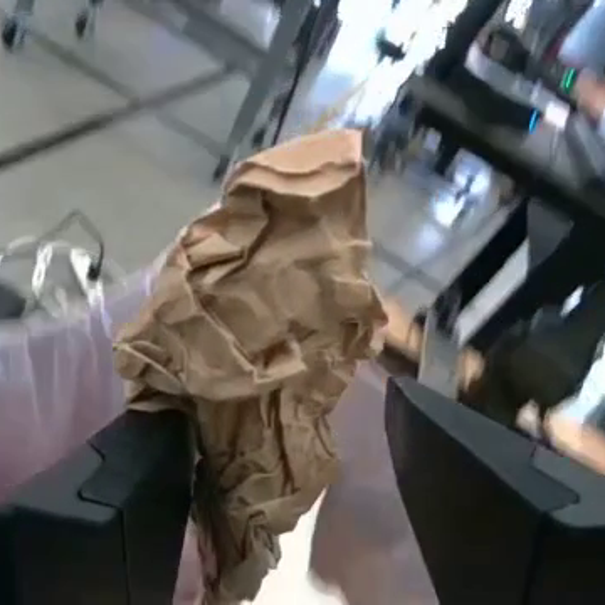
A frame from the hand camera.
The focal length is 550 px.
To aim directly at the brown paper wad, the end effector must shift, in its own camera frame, up.
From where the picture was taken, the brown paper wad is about 3 inches away.
